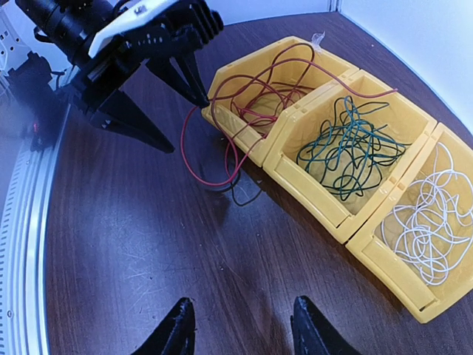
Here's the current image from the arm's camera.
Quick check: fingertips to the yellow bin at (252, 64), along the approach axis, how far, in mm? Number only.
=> 289
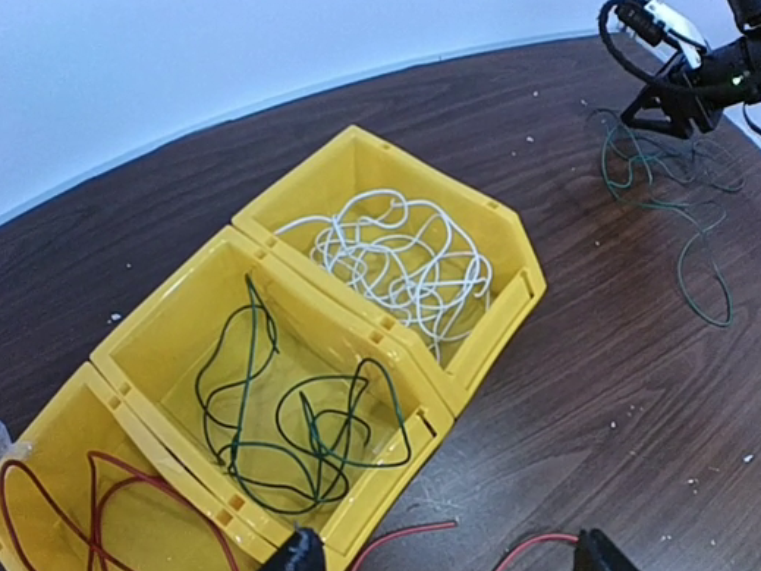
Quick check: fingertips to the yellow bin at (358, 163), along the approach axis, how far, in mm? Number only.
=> 303
